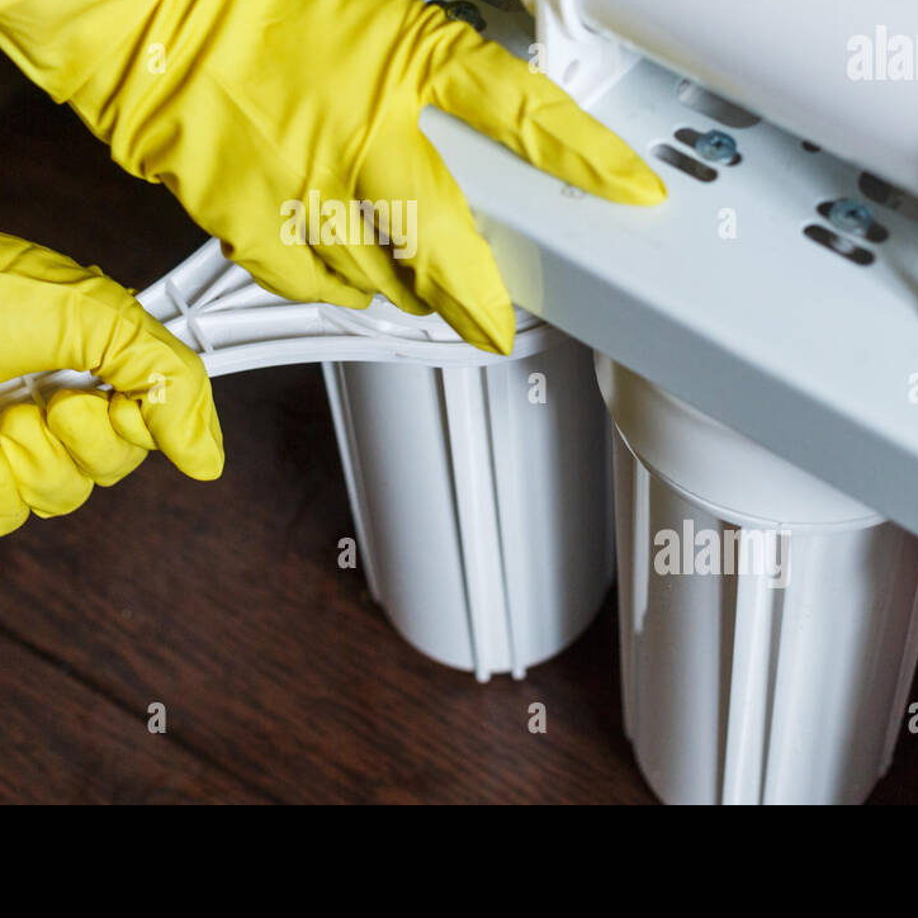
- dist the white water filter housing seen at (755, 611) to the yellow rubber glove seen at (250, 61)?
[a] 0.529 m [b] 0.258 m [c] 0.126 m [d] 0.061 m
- [b] 0.258 m
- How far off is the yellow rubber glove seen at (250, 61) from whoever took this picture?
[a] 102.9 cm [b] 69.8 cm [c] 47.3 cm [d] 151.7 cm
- [b] 69.8 cm
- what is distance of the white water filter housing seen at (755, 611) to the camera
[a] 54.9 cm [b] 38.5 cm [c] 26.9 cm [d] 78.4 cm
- [d] 78.4 cm
